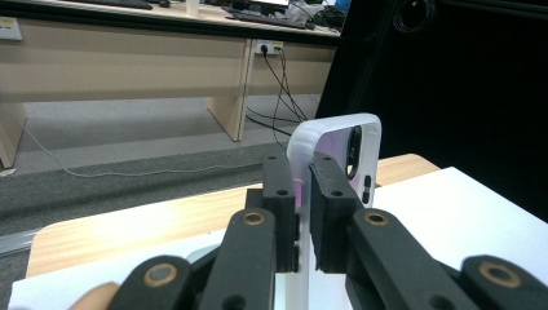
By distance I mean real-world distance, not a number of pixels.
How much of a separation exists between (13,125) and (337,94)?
1.747m

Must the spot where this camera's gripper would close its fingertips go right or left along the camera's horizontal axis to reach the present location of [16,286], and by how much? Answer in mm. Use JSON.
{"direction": "left", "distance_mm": 268}

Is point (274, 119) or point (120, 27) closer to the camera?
point (120, 27)

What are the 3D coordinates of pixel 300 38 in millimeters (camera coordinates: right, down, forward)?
(123, -543, 1294)

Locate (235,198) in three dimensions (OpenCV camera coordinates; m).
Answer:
(-0.065, 0.073, 0.478)

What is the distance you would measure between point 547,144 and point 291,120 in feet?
5.379

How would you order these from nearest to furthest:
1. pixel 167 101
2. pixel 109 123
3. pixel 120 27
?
pixel 120 27
pixel 109 123
pixel 167 101

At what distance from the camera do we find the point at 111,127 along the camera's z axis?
1840mm

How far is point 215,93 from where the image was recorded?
1704mm

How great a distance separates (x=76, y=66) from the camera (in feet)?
4.340

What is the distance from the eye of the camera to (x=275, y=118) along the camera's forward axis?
2.352m

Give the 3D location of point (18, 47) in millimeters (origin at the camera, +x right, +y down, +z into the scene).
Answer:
(-1094, -465, 1197)

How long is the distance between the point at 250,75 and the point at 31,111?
1.456 meters

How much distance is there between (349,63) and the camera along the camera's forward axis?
4.713 feet

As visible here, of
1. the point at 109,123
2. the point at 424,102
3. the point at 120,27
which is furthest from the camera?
the point at 109,123

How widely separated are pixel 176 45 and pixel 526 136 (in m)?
1.561

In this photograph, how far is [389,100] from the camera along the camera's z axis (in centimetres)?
141.0

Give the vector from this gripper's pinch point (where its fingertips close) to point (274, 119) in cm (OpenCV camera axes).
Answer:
(-0.3, -30.7, 223.0)

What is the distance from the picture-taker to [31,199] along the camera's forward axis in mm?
1235

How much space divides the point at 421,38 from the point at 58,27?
5.223 ft

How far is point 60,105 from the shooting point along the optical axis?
195.2 cm

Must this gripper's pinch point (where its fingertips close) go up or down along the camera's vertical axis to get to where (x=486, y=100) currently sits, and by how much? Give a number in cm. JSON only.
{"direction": "up", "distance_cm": 22.0}

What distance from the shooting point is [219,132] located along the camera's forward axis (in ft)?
6.674

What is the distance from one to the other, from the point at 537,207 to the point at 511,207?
641 millimetres

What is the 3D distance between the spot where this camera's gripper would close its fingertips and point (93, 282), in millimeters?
302

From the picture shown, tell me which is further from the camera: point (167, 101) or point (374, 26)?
point (167, 101)
